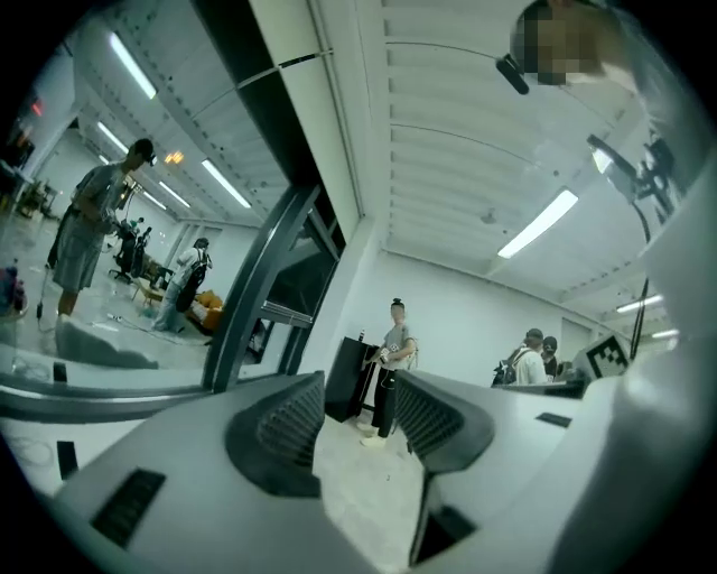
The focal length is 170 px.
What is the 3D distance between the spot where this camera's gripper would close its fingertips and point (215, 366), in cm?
124.1

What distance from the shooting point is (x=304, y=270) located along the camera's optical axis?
4.759 feet

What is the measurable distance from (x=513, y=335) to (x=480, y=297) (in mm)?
984

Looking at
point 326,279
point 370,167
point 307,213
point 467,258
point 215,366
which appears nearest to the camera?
point 215,366

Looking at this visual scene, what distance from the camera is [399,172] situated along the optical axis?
5.429 feet

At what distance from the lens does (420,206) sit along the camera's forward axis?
2025 millimetres

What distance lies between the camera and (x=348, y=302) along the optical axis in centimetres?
196.5

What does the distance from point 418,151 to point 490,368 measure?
10.825 ft

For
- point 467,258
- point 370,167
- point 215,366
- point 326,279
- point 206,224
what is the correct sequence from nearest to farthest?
point 215,366 < point 370,167 < point 326,279 < point 467,258 < point 206,224

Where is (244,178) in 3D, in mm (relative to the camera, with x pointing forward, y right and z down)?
(2415, -2093, -2047)

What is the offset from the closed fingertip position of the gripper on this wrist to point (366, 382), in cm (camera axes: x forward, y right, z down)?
(207.0, 10.0, 123.6)

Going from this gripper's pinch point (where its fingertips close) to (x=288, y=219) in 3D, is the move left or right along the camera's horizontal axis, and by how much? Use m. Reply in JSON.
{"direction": "left", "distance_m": 0.500}

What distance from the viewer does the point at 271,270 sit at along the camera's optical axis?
99.6 cm

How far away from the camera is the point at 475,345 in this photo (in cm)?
244.5

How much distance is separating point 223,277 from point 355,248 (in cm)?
391.8

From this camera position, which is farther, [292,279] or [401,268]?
[401,268]

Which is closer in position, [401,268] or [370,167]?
[370,167]

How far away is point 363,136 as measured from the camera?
43.95 inches

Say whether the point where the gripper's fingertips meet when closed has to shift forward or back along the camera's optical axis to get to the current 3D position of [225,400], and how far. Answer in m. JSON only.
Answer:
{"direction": "back", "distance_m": 0.052}

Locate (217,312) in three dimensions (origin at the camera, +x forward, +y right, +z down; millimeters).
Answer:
(2816, -2847, 441)

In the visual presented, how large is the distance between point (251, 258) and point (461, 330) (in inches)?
118.26

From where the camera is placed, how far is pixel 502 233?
70.68 inches

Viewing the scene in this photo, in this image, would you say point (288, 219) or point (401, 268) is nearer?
point (288, 219)

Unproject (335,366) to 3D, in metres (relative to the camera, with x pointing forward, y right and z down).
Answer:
(2.064, -0.305, 0.979)

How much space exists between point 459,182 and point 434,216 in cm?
66.0

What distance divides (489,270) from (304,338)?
2993 mm

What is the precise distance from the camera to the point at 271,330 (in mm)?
1817
